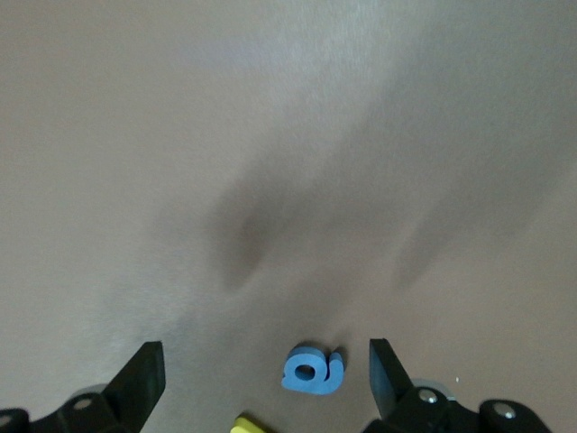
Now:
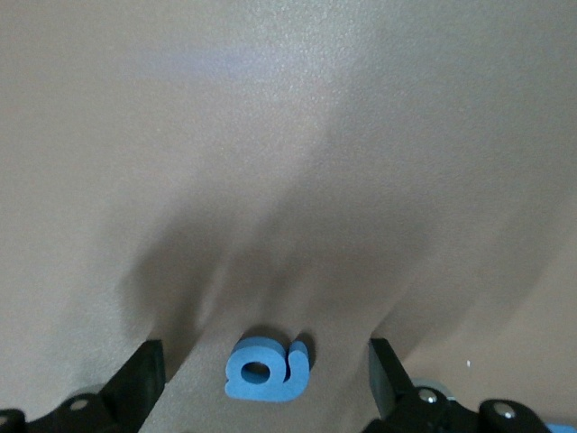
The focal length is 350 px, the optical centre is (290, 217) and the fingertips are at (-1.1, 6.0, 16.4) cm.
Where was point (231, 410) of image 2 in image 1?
[282, 398]
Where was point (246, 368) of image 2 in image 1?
[299, 368]
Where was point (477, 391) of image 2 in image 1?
[481, 395]
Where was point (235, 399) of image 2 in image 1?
[288, 389]
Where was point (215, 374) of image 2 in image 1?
[274, 371]
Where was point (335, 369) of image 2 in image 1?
[360, 374]
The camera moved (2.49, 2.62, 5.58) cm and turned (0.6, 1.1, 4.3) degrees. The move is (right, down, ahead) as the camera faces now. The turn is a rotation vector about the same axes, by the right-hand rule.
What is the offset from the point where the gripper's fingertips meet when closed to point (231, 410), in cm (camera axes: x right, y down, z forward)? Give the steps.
Same point in image 1: (282, 398)
Lens distortion: small
Corrected for the turn = (282, 398) rotated by (-0.6, -1.1, -4.3) degrees = (289, 403)
Parallax in x = 289 - 231 = 58 px
Pixels from centre = 289 - 290 = -1 px
Depth = (focal length × move right - pixels from centre × move ahead) / parallax = (350 × 2.49 - (-1) × 5.58) / 58 = (871.5 - (-5.58)) / 58 = 877.08 / 58 = 15.1 cm
Right of the camera = (x - centre x) × depth / focal length = (231 - 290) × 15.1 / 350 = -2.5 cm
Down from the camera = (y - centre y) × depth / focal length = (410 - 217) × 15.1 / 350 = 8.3 cm
From the fingertips = (right, down, depth) - fingertips = (-2.5, 8.3, 15.1) - (-1.1, 6.0, 16.4) = (-1.4, 2.3, -1.3) cm
Between the fingers? no
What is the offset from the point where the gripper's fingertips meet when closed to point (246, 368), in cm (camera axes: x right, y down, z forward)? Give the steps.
Same point in image 1: (299, 368)
Lens distortion: small
Corrected for the turn = (299, 368) rotated by (-0.6, -1.1, -4.3) degrees = (304, 371)
Parallax in x = 304 - 246 = 58 px
Pixels from centre = 304 - 290 = 14 px
Depth = (focal length × move right - pixels from centre × move ahead) / parallax = (350 × 2.49 - 14 × 5.58) / 58 = (871.5 - 78.12) / 58 = 793.38 / 58 = 13.7 cm
Right of the camera = (x - centre x) × depth / focal length = (246 - 290) × 13.7 / 350 = -1.7 cm
Down from the camera = (y - centre y) × depth / focal length = (368 - 217) × 13.7 / 350 = 5.9 cm
From the fingertips = (right, down, depth) - fingertips = (-1.7, 5.9, 13.7) - (-1.1, 6.0, 16.4) = (-0.6, -0.1, -2.7) cm
Between the fingers? maybe
